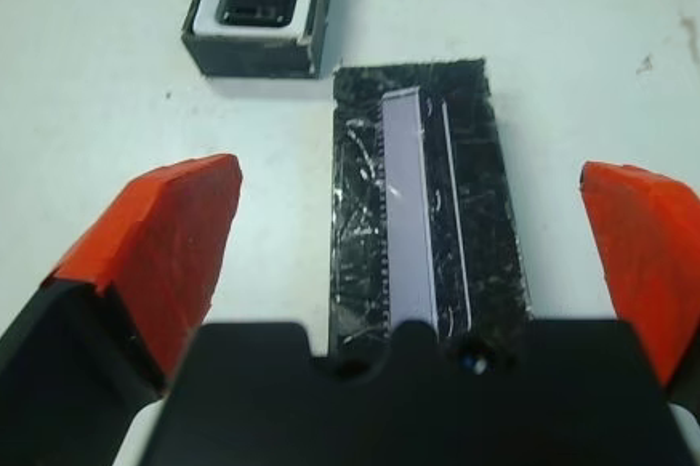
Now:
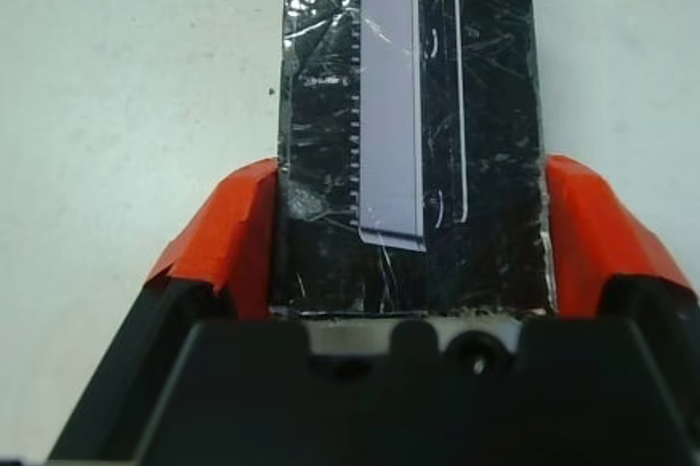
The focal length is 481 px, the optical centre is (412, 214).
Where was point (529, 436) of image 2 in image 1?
on the gripper
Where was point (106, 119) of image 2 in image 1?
[52, 124]
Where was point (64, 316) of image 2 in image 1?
[13, 247]
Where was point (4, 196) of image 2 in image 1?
out of view
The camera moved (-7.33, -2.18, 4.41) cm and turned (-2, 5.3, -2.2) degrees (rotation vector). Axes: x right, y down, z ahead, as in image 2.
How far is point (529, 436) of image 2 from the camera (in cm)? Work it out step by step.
In image 1: it moves with the camera, so can't triangulate
Depth by eye ≈ 4.7 cm
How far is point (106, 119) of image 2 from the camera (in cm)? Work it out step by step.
In image 1: (52, 124)
Lens distortion: small
With the camera's turn undone = (52, 124) rotated by (2, -5.3, 2.2) degrees = (-22, 83)
Disparity in x = -22 − 106 = -128 px
Pixels from centre = -22 − 412 = -434 px
Depth = (focal length × move right − pixels from centre × move ahead) / disparity = (481 × (-7.33) − (-434) × 4.41) / (-128) = (-3525.73 − (-1913.94)) / (-128) = -1611.79 / (-128) = 12.6 cm
